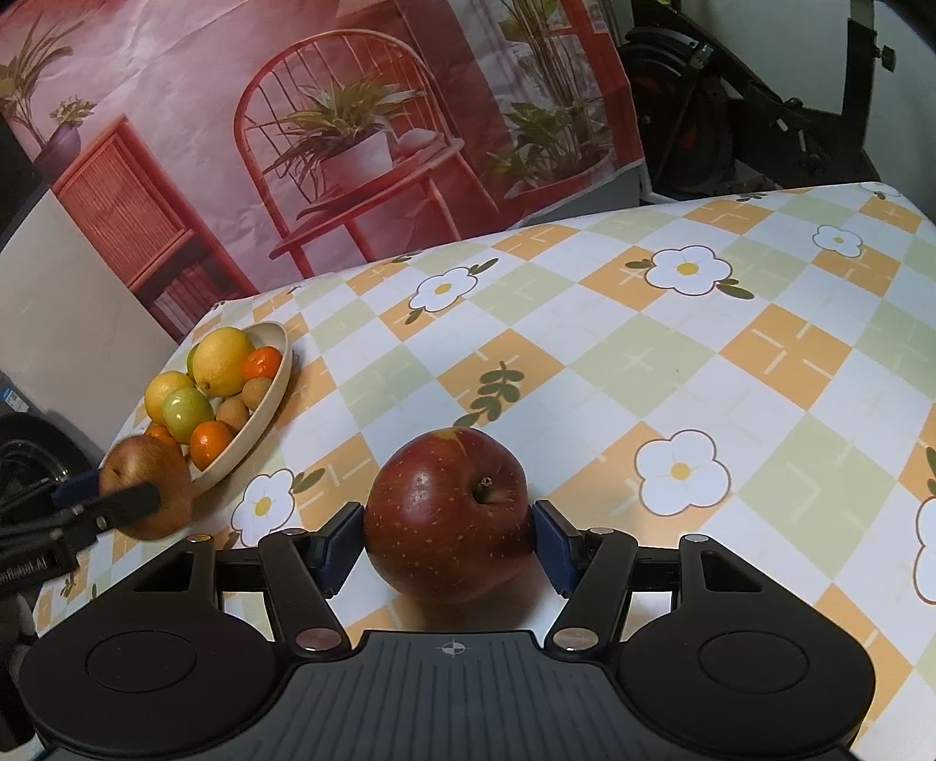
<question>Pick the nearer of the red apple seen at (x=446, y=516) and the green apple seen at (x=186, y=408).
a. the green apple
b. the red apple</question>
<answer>b</answer>
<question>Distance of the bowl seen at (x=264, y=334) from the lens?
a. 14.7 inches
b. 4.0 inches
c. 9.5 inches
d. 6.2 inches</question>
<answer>a</answer>
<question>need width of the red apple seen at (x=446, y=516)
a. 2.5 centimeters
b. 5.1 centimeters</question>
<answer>b</answer>
